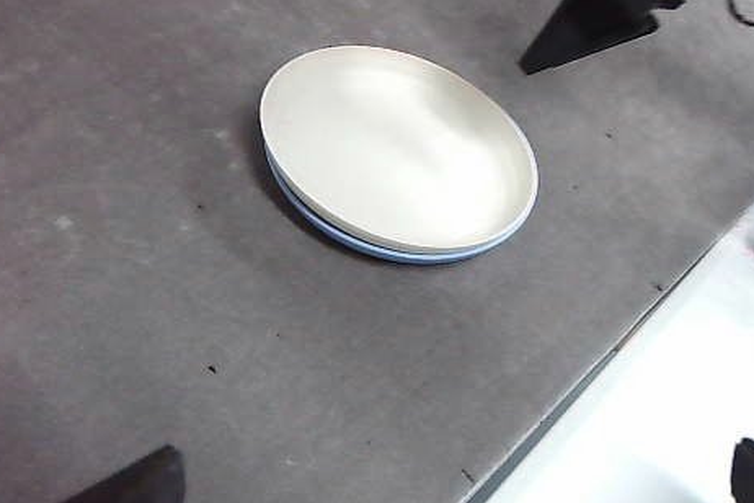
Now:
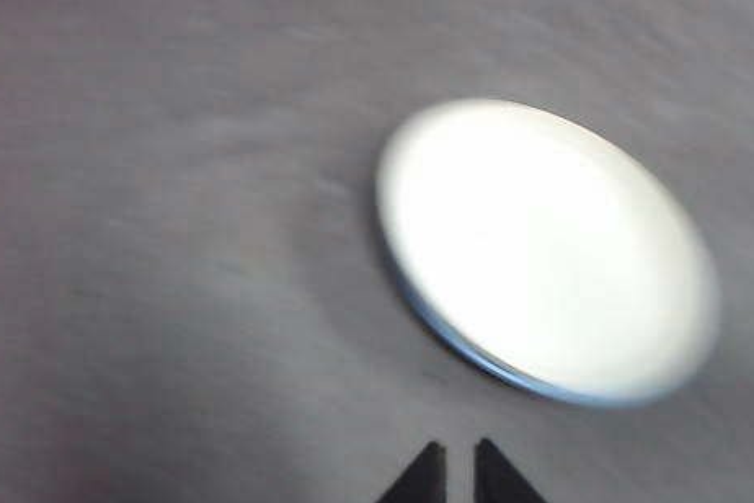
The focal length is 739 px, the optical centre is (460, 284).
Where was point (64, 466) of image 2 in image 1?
out of view
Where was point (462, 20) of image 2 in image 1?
[168, 22]
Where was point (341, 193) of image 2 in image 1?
[87, 224]
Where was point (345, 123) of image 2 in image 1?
[72, 154]
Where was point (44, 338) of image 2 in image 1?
out of view
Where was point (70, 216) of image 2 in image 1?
out of view
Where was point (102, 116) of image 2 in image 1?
out of view
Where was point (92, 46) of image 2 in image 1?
out of view
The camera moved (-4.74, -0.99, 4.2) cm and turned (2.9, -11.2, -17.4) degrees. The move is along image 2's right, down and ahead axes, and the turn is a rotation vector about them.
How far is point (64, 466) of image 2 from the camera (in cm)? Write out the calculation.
In image 1: out of view, so can't triangulate
Estimated depth ≈ 33.3 cm
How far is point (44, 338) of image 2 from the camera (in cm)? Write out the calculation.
In image 1: out of view, so can't triangulate
Estimated depth ≈ 36.2 cm
